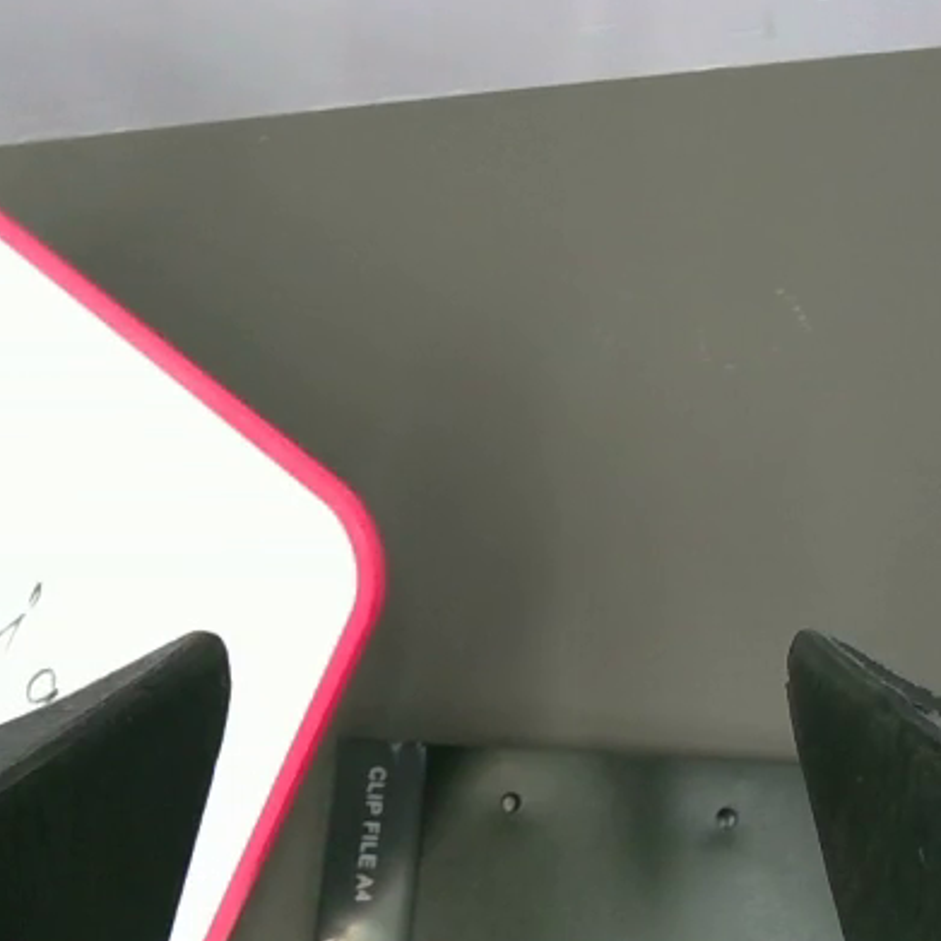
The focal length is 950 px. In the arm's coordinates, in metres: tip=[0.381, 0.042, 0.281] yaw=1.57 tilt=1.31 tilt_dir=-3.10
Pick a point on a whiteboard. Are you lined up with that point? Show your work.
Whiteboard: pixel (13, 496)
Spot straight below the gripper: (616, 837)
Error right in the picture ≈ -0.179 m
Error up in the picture ≈ 0.091 m
Picture right, in the arm's axes = (cos(yaw), sin(yaw)) = (cos(1.57), sin(1.57)) = (0.001, 1.000)
Picture up, in the arm's axes = (-sin(yaw), cos(yaw)) = (-1.000, 0.001)
Move = error right × picture right + error up × picture up = -0.179 × (0.001, 1.000) + 0.091 × (-1.000, 0.001) = (-0.091, -0.179) m
Goal = tip + move = (0.381, 0.042) + (-0.091, -0.179) = (0.290, -0.137) m
Length of the move = √((-0.091)² + (-0.179)²) = 0.201 m
Lined up (within 0.02 m)? 0.201 ≥ 0.02, so no
